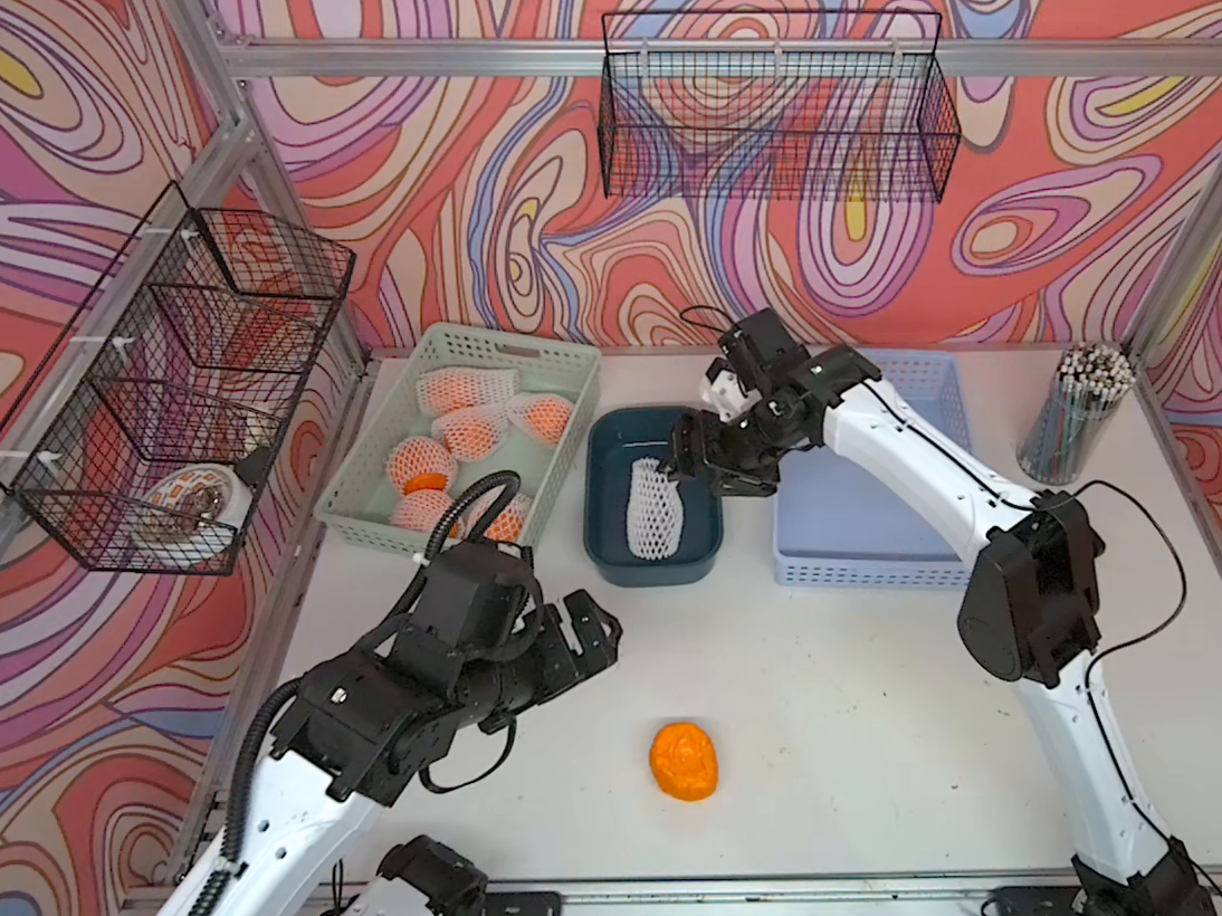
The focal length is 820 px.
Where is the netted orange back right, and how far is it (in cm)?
(544, 416), 107.1 cm
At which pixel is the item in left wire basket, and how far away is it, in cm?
(198, 506), 71.5 cm
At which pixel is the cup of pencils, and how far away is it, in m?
(1090, 380), 0.941 m
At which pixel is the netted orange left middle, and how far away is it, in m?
(417, 455), 1.010 m
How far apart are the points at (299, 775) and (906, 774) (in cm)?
59.9
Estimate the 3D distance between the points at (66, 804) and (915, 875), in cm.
76.7
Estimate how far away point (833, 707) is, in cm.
88.8
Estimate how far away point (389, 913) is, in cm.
61.3
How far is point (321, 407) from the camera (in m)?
1.178
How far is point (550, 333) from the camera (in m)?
1.235
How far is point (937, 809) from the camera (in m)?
0.826
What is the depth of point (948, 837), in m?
0.831
